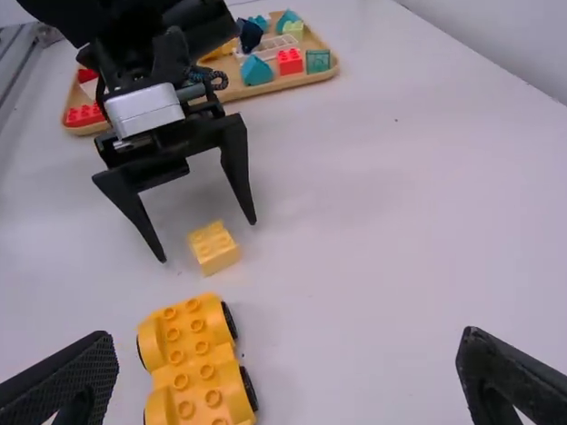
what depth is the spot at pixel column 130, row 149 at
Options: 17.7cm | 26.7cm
26.7cm

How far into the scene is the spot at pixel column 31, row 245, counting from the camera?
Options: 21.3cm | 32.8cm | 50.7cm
32.8cm

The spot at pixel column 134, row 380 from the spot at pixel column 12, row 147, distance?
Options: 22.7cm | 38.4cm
38.4cm

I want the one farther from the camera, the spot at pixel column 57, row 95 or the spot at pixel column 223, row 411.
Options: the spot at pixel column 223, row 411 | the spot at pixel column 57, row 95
the spot at pixel column 57, row 95

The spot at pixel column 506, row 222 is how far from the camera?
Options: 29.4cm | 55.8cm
29.4cm

